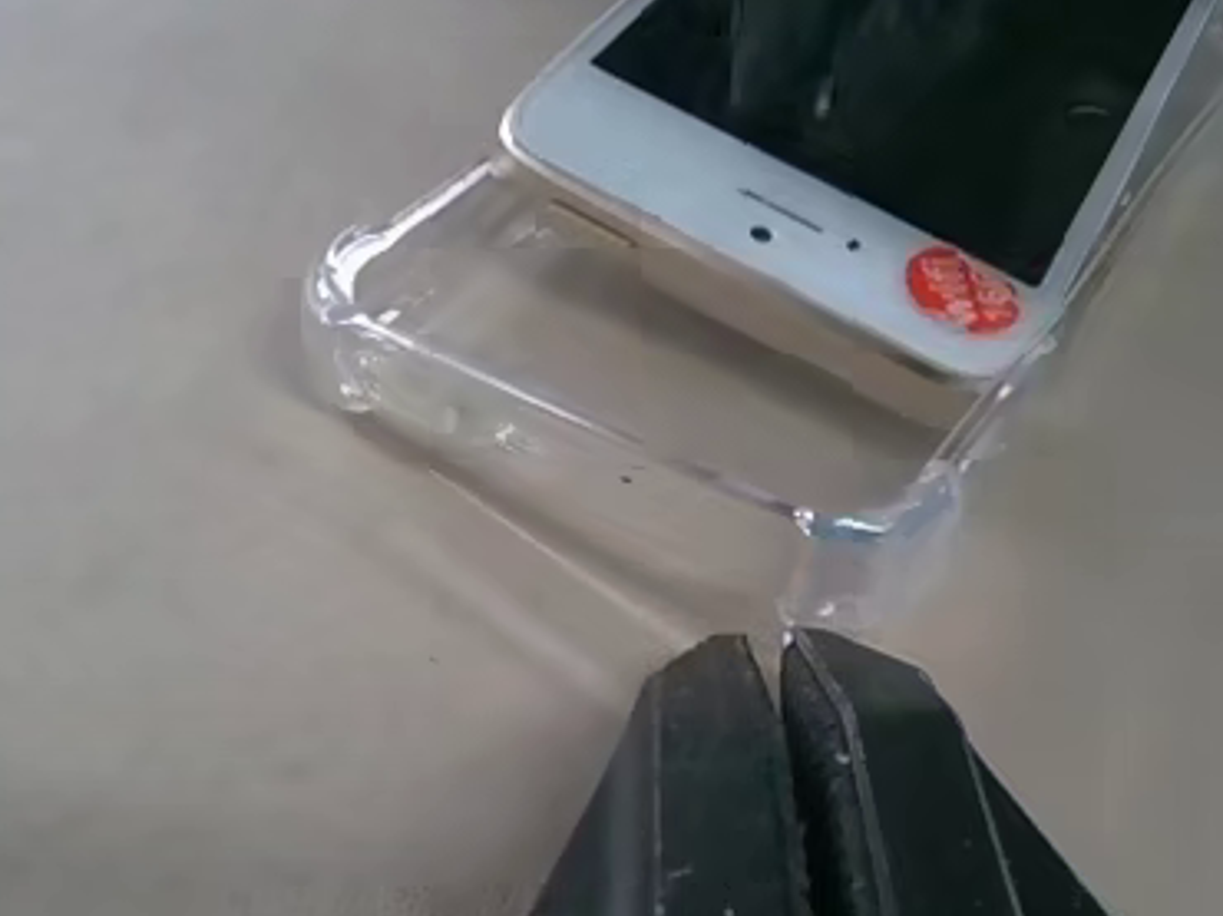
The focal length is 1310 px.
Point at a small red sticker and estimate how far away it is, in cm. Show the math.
Position in the image: (946, 279)
Opposite edges: (910, 262), (1012, 324)
Span in pixels = √((1012 − 910)² + (324 − 262)²) = 119 px
Actual span ≈ 1.1 cm
Distance from the camera = focal length × actual span / span in pixels = 1310 × 1.1 / 119 = 12.1 cm
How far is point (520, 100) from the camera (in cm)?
12.5
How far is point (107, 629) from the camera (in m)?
0.107
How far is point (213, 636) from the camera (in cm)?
10.8
